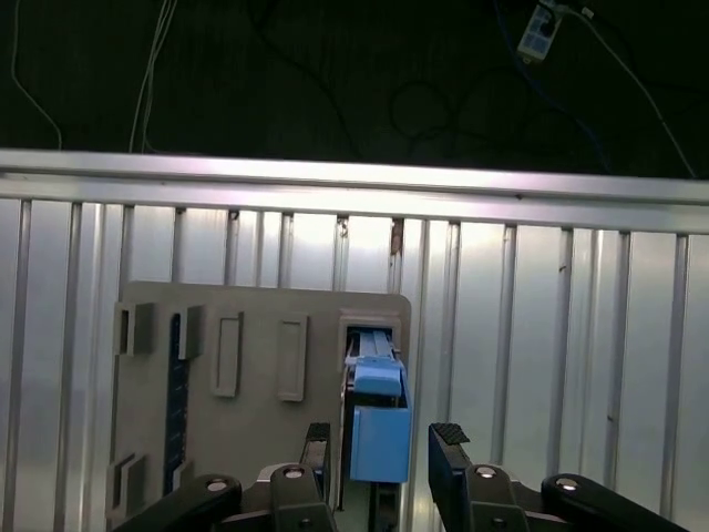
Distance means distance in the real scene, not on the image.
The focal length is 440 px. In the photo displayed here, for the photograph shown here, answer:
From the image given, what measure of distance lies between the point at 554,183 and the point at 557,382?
141mm

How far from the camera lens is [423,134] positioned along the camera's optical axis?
1130 millimetres

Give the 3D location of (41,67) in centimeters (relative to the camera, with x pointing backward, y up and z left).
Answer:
(-119.3, 56.5, 85.5)

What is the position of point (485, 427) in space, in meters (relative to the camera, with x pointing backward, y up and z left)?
(-0.310, -0.110, -0.094)

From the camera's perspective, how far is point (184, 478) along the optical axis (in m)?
0.295

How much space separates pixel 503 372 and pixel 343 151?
921 mm

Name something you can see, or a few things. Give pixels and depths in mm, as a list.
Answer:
- floor (332,68): 1144 mm

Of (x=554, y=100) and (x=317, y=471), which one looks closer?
(x=317, y=471)

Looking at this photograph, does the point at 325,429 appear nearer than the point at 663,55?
Yes

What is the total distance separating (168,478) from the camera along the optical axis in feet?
0.946

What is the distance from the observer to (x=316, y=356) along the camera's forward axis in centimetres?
30.4

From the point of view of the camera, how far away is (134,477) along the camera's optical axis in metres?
0.297

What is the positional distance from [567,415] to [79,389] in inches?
14.01

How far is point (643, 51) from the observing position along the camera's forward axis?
43.68 inches

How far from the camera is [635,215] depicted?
30.5cm

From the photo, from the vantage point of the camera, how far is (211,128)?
3.794 feet

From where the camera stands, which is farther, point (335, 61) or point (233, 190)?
point (335, 61)

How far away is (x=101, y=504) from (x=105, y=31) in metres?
1.293
